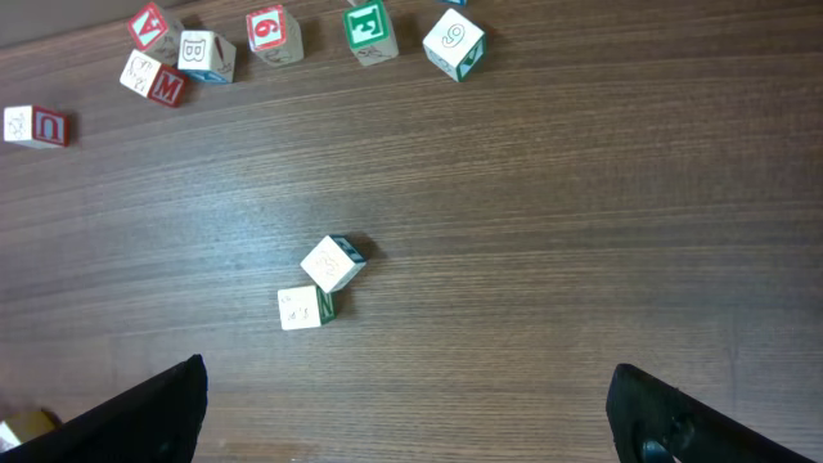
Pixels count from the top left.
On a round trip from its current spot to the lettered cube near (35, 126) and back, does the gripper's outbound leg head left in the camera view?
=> yes
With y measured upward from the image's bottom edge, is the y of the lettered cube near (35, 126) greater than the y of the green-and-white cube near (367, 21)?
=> no
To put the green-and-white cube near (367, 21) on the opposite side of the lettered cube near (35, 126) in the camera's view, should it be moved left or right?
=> left
